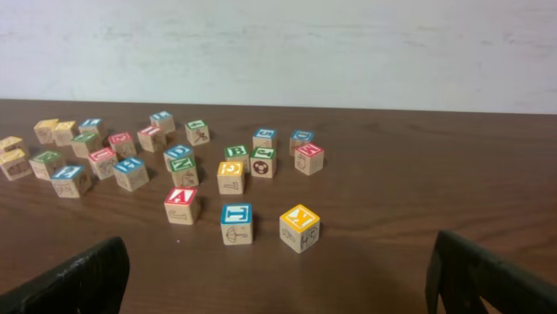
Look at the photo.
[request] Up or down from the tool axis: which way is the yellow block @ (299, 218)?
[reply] down
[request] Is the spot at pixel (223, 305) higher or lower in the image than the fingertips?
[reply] lower
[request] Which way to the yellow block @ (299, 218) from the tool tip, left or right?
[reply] right
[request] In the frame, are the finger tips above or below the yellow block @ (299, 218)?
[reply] below
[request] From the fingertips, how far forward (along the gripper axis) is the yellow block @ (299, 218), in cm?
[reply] 17.6 centimetres
